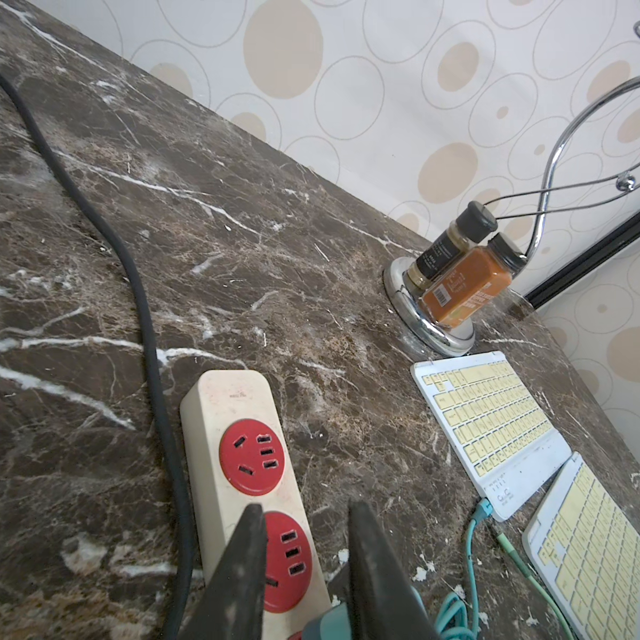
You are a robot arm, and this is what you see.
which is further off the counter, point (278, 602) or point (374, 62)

Point (374, 62)

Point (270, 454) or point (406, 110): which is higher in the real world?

Point (406, 110)

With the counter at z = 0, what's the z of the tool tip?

Approximately 10.7 centimeters

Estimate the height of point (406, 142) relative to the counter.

Approximately 9.6 centimeters

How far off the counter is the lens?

Approximately 19.4 centimeters

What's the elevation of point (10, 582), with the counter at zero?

Approximately 0.0 centimeters

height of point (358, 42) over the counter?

Approximately 15.4 centimeters

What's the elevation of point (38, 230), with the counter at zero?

Approximately 0.0 centimeters

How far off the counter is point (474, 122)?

Approximately 17.4 centimeters

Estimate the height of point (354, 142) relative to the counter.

Approximately 5.3 centimeters

